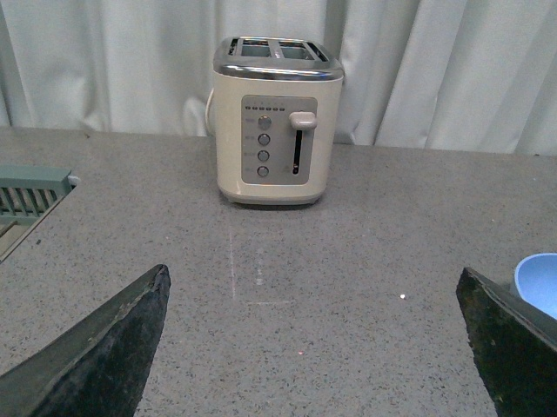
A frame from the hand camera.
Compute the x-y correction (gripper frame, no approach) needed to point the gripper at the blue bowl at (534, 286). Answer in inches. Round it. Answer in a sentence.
To center the blue bowl at (534, 286) on the tool axis, the gripper moves 10 in to the right and 7 in down.
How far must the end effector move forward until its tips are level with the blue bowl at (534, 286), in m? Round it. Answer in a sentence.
Only counting the approach direction, the blue bowl at (534, 286) is forward of the fingertip plane by 0.19 m.
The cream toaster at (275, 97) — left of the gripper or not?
yes
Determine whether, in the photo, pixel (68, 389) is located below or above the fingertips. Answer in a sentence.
In the photo, pixel (68, 389) is below the fingertips.
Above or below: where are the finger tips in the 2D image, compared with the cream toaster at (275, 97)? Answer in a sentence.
The finger tips appear below the cream toaster at (275, 97) in the 2D image.
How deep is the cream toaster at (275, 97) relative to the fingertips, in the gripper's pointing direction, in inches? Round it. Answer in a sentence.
The fingertips would draw level with the cream toaster at (275, 97) after a forward move of 13 in.
